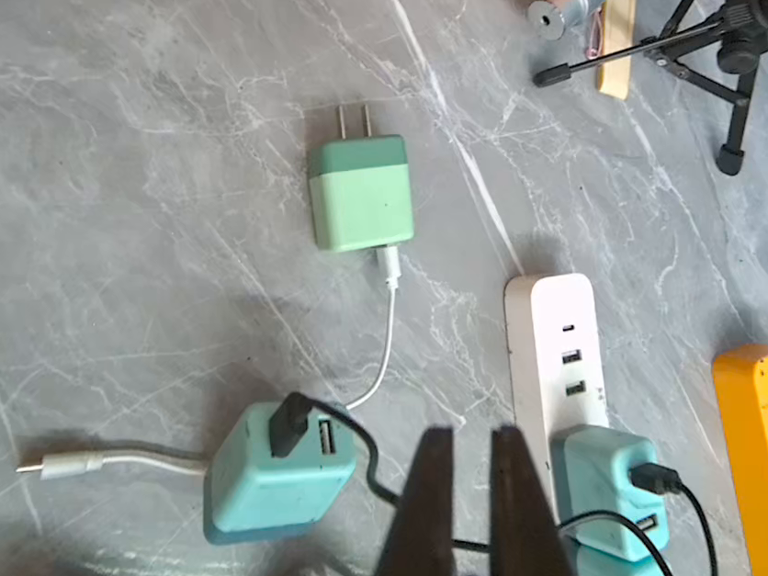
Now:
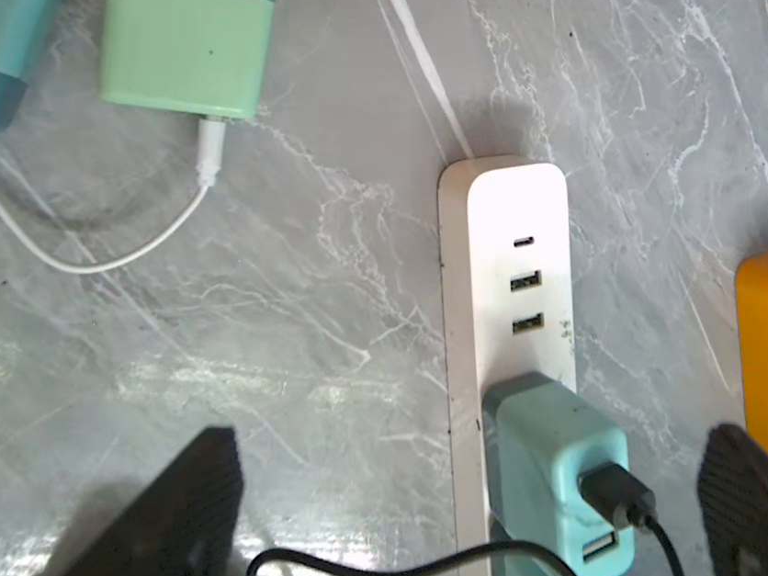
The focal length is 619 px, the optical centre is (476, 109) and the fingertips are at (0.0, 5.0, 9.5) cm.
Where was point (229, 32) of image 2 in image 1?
[394, 191]
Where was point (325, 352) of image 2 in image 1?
[437, 416]
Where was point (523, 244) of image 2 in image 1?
[568, 330]
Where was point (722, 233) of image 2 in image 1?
[698, 333]
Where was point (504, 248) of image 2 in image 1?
[556, 332]
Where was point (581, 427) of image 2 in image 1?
[625, 441]
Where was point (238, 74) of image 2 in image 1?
[402, 217]
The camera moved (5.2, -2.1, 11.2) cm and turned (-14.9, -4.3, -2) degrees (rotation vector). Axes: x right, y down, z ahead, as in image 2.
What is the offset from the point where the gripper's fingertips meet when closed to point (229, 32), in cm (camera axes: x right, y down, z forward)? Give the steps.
In image 1: (394, 191)
Lens distortion: small
With the camera's turn undone = (394, 191) rotated by (14.9, 4.3, 2) degrees = (441, 27)
Disparity in x = 441 − 229 = 212 px
Pixels from centre = 441 − 476 = -35 px
Depth = (focal length × move right − pixels from centre × move ahead) ÷ disparity = (619 × 5.2 − (-35) × 11.2) ÷ 212 = (3218.8 − (-392)) ÷ 212 = 3610.8 ÷ 212 = 17.0 cm
Right of the camera = (x − centre x) × depth ÷ focal length = (229 − 476) × 17.0 ÷ 619 = -6.8 cm
Down from the camera = (y − centre y) × depth ÷ focal length = (32 − 109) × 17.0 ÷ 619 = -2.1 cm
From the fingertips = (right, down, depth) − fingertips = (-6.8, -2.1, 17.0) − (0.0, 5.0, 9.5) = (-6.8, -7.1, 7.5) cm
Between the fingers? no
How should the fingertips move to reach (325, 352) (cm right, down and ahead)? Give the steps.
In image 1: (437, 416)
Lens distortion: small
With the camera's turn undone = (437, 416) rotated by (14.9, 4.3, 2) degrees = (478, 234)
Disparity in x = 478 − 325 = 153 px
Pixels from centre = 478 − 476 = 2 px
Depth = (focal length × move right − pixels from centre × move ahead) ÷ disparity = (619 × 5.2 − 2 × 11.2) ÷ 153 = (3218.8 − 22.4) ÷ 153 = 3196.4 ÷ 153 = 20.9 cm
Right of the camera ≈ -5.1 cm
Down from the camera ≈ 7.7 cm
From the fingertips = (right, down, depth) − fingertips = (-5.1, 7.7, 20.9) − (0.0, 5.0, 9.5) = (-5.1, 2.7, 11.4) cm
Between the fingers? no
